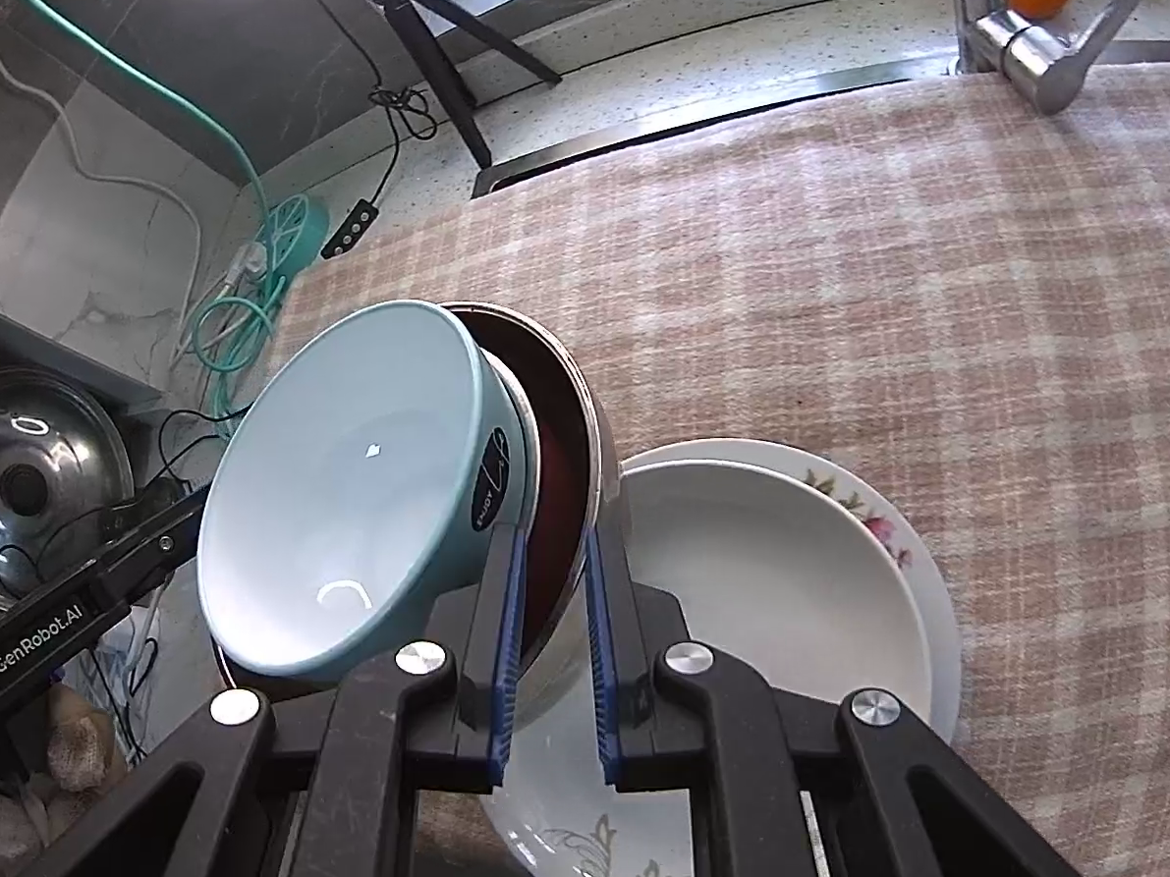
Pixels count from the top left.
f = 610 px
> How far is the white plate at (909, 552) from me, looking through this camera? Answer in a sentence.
In this image, the depth of the white plate at (909, 552) is roughly 7.4 in.
